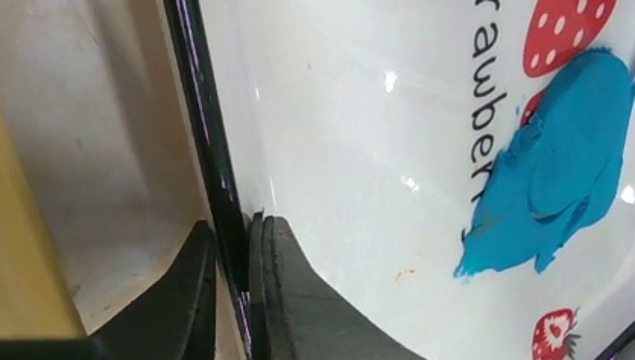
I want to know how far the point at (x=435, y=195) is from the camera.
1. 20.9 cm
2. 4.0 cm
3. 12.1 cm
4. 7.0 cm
1
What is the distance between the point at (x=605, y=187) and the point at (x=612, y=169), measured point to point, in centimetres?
0.8 cm
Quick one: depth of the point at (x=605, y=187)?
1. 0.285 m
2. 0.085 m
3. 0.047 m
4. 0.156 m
1
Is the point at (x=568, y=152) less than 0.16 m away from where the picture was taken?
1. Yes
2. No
2
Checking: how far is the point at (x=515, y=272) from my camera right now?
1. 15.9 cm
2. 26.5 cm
2
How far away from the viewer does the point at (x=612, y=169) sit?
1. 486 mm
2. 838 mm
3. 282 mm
3
